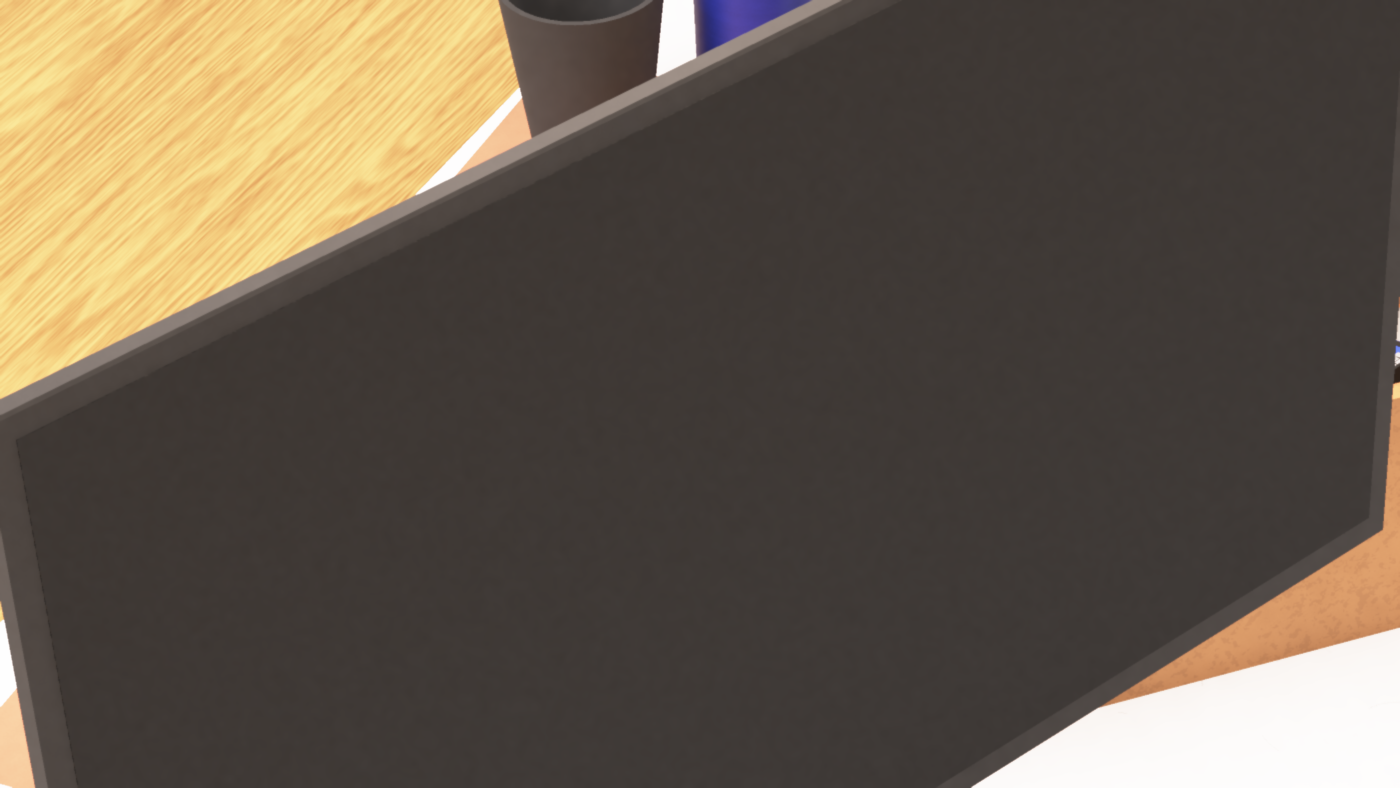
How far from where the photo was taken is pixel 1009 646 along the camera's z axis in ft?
4.779

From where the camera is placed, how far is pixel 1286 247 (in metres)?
1.457

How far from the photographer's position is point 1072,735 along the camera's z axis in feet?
5.518

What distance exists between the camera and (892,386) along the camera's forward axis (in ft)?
4.420

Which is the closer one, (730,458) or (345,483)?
(345,483)

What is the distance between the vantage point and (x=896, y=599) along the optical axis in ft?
4.596

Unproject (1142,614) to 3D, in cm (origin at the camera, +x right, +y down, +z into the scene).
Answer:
(15.6, 7.8, 150.2)

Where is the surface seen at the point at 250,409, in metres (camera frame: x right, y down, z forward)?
(-0.123, 0.004, 1.164)

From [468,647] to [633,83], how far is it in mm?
744

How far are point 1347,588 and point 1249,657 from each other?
48mm

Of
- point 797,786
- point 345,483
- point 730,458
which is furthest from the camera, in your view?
point 797,786

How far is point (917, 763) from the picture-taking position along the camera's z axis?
1452mm

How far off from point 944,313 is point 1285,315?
0.587ft

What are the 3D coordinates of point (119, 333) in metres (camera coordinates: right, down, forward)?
(-0.410, -0.043, 3.000)

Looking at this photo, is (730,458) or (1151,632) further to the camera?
(1151,632)

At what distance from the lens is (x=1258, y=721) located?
1.684 metres

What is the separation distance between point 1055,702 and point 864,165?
0.917ft

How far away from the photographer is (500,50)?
3.272m

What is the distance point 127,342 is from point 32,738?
0.121m

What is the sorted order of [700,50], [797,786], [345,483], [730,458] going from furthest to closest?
[700,50] > [797,786] > [730,458] > [345,483]

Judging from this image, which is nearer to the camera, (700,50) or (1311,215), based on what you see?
(1311,215)

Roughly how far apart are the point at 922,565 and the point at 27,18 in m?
2.058

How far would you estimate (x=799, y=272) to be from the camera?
129.1 cm
